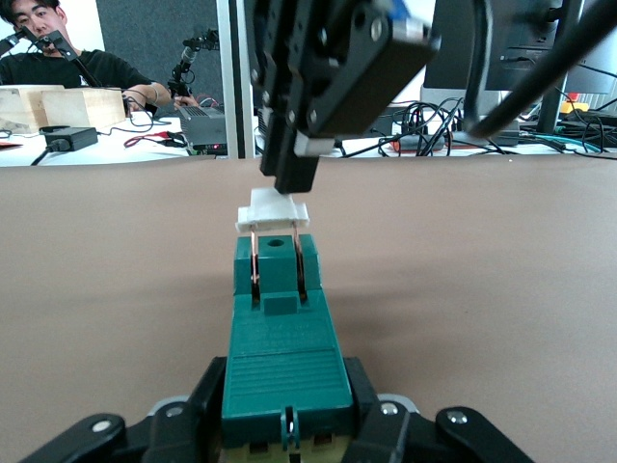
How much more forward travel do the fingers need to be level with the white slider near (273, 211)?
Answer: Around 1.5 in
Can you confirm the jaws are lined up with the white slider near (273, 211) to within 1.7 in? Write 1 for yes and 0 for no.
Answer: 0
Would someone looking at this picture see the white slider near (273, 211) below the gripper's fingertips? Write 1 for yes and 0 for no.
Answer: 0
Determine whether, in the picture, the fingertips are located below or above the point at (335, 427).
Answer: Above
